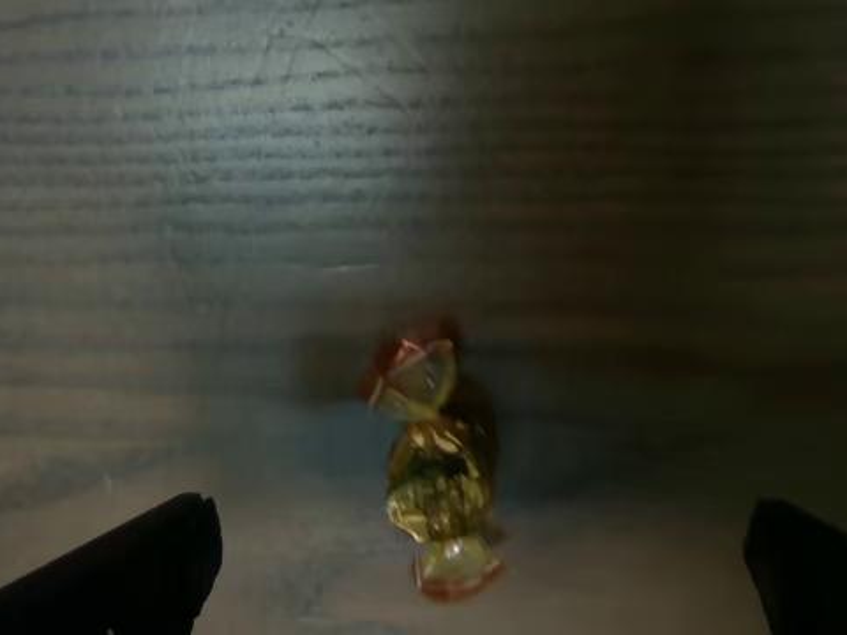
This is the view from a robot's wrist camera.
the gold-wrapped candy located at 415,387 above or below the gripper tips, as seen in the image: Above
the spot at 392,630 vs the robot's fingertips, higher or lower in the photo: Lower
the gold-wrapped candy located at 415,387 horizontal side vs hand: Left
